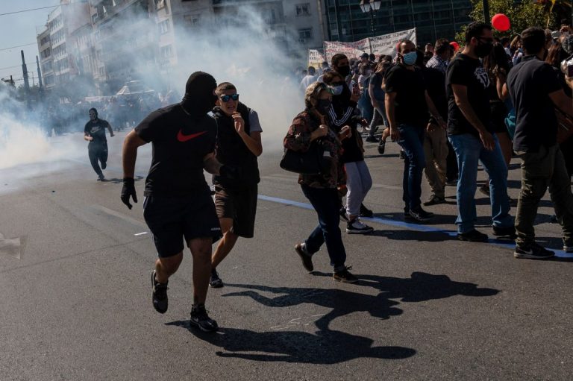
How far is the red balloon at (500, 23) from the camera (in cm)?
1088.3
